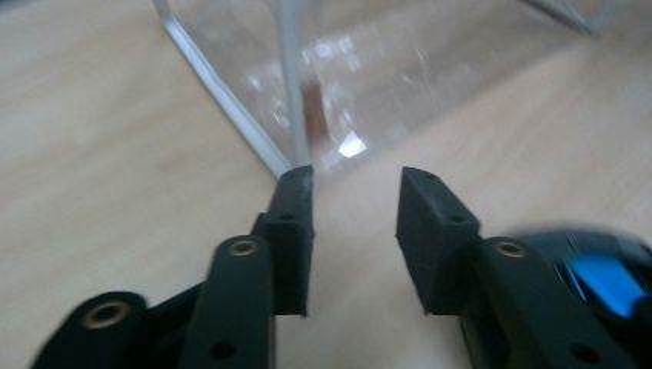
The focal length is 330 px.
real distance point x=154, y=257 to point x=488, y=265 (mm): 154
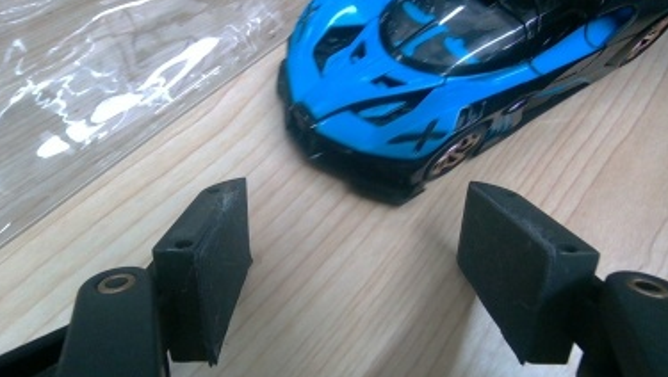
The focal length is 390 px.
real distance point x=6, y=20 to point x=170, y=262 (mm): 155
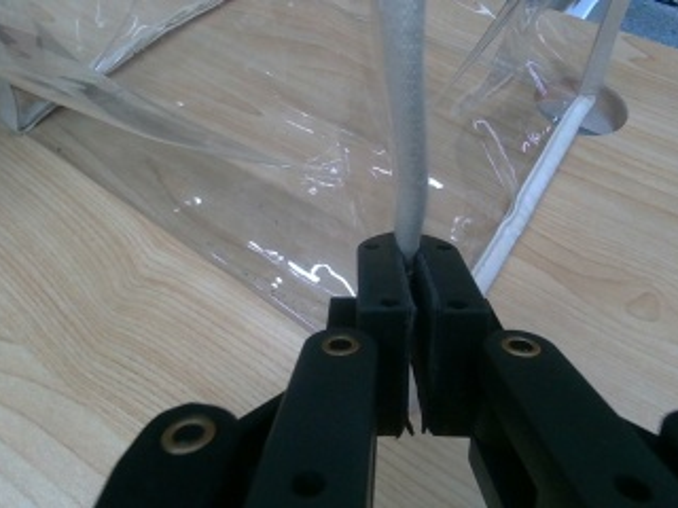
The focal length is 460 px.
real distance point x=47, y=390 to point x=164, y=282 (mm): 56
